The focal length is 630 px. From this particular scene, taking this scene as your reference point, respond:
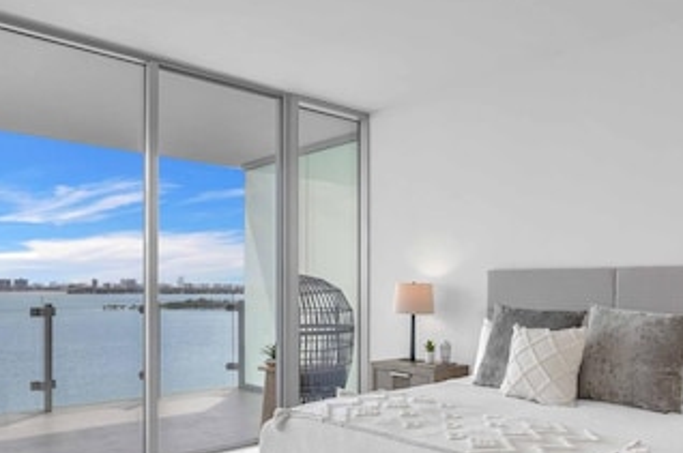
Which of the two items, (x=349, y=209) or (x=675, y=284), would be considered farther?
(x=349, y=209)

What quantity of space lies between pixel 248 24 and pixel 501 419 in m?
2.70

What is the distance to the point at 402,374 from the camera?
4.65m

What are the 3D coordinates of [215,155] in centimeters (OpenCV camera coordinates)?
(-94, -52, 495)

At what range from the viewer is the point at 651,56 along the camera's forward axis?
3861mm

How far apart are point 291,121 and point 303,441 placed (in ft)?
9.92

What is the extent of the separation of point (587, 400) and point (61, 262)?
3321mm

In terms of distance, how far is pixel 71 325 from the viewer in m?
4.25

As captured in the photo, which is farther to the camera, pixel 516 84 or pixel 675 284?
pixel 516 84

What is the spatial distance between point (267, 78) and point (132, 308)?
196 centimetres

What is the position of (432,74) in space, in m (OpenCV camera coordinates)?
(0.69, -1.11, 4.80)

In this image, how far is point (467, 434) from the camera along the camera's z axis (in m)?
2.54

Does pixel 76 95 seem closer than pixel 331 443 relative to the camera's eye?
No

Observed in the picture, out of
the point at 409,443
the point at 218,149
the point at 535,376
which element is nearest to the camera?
the point at 409,443

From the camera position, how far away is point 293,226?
5.22 metres

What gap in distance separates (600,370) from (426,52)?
237cm

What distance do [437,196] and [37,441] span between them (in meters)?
3.37

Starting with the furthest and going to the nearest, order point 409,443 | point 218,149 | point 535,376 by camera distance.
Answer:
point 218,149 > point 535,376 > point 409,443

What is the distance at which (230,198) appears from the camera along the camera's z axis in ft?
16.4

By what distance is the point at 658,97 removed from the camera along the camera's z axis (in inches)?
150

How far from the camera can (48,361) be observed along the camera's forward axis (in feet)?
13.7

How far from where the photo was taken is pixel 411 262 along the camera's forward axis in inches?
210

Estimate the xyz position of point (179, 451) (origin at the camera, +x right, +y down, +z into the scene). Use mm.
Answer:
(-1151, 1620, 4473)
